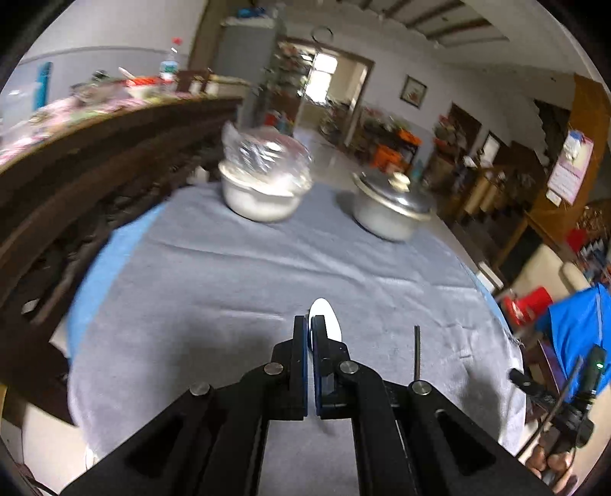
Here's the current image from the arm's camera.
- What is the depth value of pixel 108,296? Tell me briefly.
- The depth is 22.2 cm.
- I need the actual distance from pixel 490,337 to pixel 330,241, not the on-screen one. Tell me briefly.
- That's roughly 42.2 cm.
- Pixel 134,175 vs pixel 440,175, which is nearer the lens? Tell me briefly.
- Going with pixel 134,175.
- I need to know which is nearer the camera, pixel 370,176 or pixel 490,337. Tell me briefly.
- pixel 490,337
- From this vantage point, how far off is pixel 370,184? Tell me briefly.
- Roughly 49.7 cm from the viewpoint.
